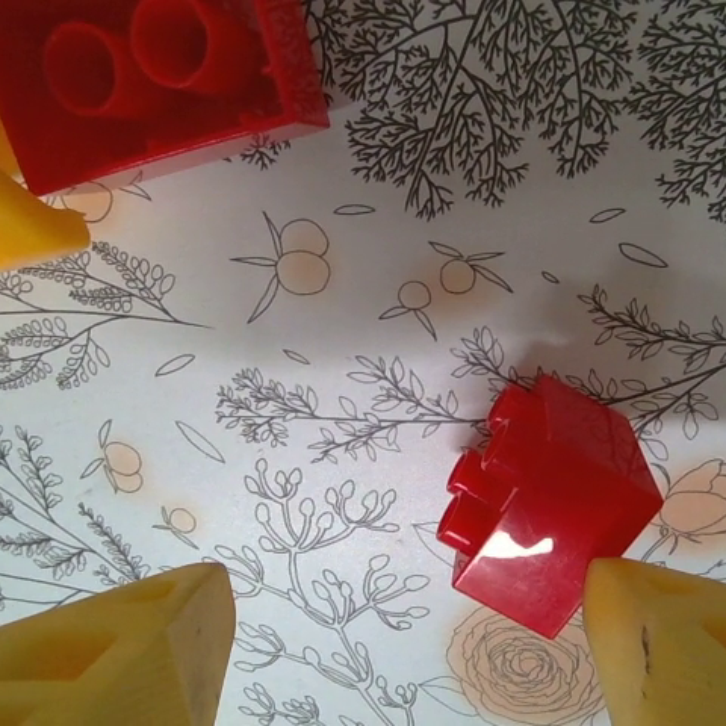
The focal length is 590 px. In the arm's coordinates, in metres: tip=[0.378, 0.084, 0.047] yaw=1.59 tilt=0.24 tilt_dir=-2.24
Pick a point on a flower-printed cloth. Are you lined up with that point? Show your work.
Flower-printed cloth: pixel (371, 227)
Going straight down, the gripper lands at: (438, 482)
Gap right in the picture ~ -0.012 m
Gap up in the picture ~ 0.053 m
Picture right, in the arm's axes = (cos(yaw), sin(yaw)) = (cos(1.59), sin(1.59)) = (-0.019, 1.000)
Picture up, in the arm's axes = (-sin(yaw), cos(yaw)) = (-1.000, -0.019)
Move = gap right * picture right + gap up * picture up = -0.012 * (-0.019, 1.000) + 0.053 * (-1.000, -0.019) = (-0.053, -0.013) m
Goal = tip + move = (0.378, 0.084) + (-0.053, -0.013) = (0.325, 0.071) m
Distance to move = sqrt((-0.053)**2 + (-0.013)**2) = 0.055 m
Lined up (within 0.02 m)? 0.055 >= 0.02, so no
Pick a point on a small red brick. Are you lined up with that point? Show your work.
Small red brick: pixel (551, 507)
Going straight down, the gripper lands at: (438, 482)
Gap right in the picture ~ 0.021 m
Gap up in the picture ~ 0.012 m, ignoring height (the point only appears below the landing spot because of the viewpoint)
Picture right, in the arm's axes = (cos(yaw), sin(yaw)) = (cos(1.59), sin(1.59)) = (-0.019, 1.000)
Picture up, in the arm's axes = (-sin(yaw), cos(yaw)) = (-1.000, -0.019)
Move = gap right * picture right + gap up * picture up = 0.021 * (-0.019, 1.000) + 0.012 * (-1.000, -0.019) = (-0.012, 0.021) m
Goal = tip + move = (0.378, 0.084) + (-0.012, 0.021) = (0.366, 0.105) m
Distance to move = sqrt((-0.012)**2 + 0.021**2) = 0.024 m
Lined up (within 0.02 m)? 0.024 >= 0.02, so no
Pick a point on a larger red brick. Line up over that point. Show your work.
Larger red brick: pixel (159, 77)
Going straight down, the gripper lands at: (438, 482)
Gap right in the picture ~ -0.039 m
Gap up in the picture ~ 0.077 m
Picture right, in the arm's axes = (cos(yaw), sin(yaw)) = (cos(1.59), sin(1.59)) = (-0.019, 1.000)
Picture up, in the arm's axes = (-sin(yaw), cos(yaw)) = (-1.000, -0.019)
Move = gap right * picture right + gap up * picture up = -0.039 * (-0.019, 1.000) + 0.077 * (-1.000, -0.019) = (-0.076, -0.040) m
Goal = tip + move = (0.378, 0.084) + (-0.076, -0.040) = (0.302, 0.044) m
Distance to move = sqrt((-0.076)**2 + (-0.040)**2) = 0.086 m
Lined up to begin with (within 0.02 m)? 0.086 >= 0.02, so no
